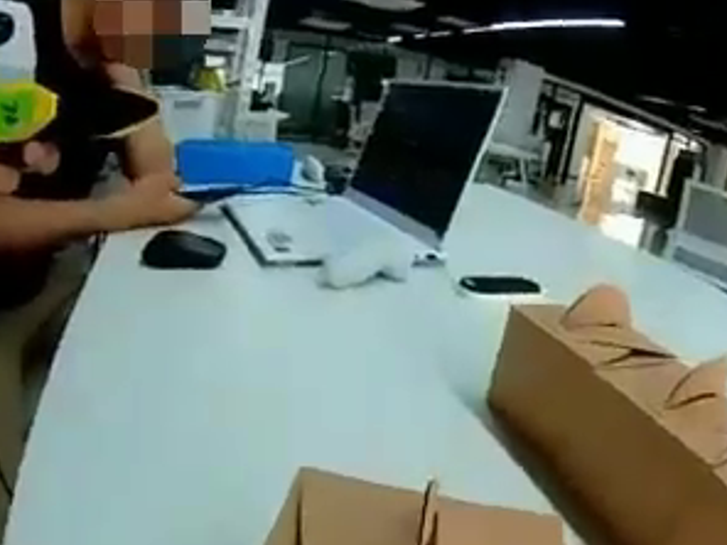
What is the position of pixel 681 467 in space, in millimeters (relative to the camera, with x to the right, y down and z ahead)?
(160, 94, 211)

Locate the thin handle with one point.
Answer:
(426, 541)

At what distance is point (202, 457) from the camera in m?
0.282

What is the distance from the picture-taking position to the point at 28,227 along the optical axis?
60.7cm

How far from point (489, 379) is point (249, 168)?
0.826 metres

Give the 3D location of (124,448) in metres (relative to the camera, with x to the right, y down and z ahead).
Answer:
(-0.147, 0.100, 0.276)

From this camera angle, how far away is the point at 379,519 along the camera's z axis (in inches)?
5.75

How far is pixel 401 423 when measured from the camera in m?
0.345

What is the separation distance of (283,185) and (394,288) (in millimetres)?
566

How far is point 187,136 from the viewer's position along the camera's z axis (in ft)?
6.602

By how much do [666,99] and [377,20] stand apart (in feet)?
10.832

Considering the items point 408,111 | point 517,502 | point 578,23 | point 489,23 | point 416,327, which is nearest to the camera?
point 517,502

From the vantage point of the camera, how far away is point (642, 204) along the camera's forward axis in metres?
4.820

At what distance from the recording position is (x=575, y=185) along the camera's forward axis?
17.233 feet

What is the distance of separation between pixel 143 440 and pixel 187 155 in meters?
0.892

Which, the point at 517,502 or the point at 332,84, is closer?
the point at 517,502

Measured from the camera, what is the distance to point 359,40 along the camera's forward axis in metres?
5.552

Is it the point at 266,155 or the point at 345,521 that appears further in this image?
the point at 266,155
